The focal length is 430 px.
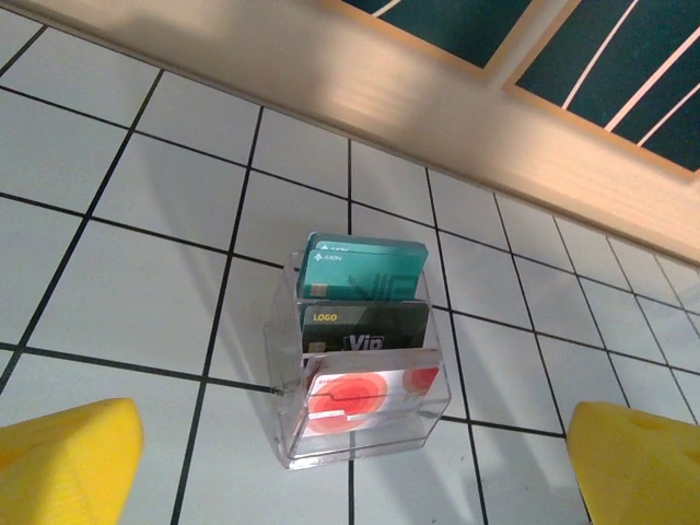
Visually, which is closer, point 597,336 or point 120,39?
point 120,39

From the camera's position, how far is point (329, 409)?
10.17 inches

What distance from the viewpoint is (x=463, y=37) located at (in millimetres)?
437

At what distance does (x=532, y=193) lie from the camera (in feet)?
1.96

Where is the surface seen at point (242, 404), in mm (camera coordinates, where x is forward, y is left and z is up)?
(268, 66, -86)

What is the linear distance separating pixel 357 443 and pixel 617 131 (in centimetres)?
49.0

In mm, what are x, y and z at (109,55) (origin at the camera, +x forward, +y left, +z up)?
(399, 222, 196)

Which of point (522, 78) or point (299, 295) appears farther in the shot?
point (522, 78)

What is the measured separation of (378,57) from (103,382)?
392mm

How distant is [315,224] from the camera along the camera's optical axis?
384mm

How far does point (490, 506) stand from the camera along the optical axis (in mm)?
298

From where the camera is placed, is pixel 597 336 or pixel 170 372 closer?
pixel 170 372

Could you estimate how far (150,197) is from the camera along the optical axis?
0.33 meters

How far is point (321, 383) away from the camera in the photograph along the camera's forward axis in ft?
0.79

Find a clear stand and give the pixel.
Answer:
[282, 377]

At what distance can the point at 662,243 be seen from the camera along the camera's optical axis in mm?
682

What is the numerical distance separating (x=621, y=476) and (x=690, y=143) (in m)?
0.63

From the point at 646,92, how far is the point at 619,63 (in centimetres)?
5.8
